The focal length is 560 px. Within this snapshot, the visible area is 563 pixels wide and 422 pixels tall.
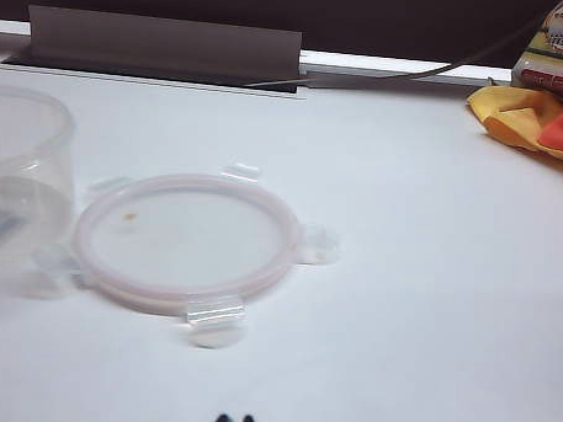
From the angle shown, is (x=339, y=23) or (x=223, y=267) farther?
(x=339, y=23)

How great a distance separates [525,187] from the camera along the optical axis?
51.6 cm

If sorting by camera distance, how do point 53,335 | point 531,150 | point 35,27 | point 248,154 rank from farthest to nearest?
point 35,27, point 531,150, point 248,154, point 53,335

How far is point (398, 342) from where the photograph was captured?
32.8 cm

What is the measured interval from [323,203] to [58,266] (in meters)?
0.208

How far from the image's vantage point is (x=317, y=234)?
1.377 ft

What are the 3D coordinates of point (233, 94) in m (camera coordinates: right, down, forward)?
(-0.058, -0.142, 0.675)

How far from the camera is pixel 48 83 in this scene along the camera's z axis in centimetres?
65.7

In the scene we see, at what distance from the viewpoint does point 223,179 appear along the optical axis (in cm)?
47.1

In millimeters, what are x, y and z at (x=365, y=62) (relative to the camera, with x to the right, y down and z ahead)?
(119, -211, 790)

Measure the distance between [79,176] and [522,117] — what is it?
469mm

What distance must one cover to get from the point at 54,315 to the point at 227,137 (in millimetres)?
282

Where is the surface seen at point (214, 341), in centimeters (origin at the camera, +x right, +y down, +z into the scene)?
(-3.8, 7.4, 31.8)

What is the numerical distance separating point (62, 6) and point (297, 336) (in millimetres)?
647

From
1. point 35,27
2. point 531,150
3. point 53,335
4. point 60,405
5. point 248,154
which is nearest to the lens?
point 60,405

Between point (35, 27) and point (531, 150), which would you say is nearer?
point (531, 150)

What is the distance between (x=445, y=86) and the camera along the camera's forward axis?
761 millimetres

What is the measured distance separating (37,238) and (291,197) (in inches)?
7.69

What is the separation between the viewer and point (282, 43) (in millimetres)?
747

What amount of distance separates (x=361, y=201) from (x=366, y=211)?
0.016m

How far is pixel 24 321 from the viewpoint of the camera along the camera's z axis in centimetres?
32.1

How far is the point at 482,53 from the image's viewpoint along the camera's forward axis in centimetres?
76.6

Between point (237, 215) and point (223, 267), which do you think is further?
point (237, 215)
